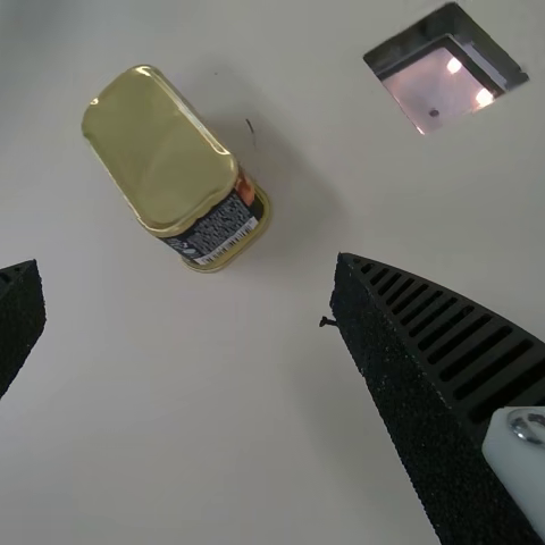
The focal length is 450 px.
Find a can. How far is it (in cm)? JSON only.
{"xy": [189, 192], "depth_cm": 19.5}
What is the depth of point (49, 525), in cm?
23.1
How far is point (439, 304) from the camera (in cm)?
9.0
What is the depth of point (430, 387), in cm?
7.5
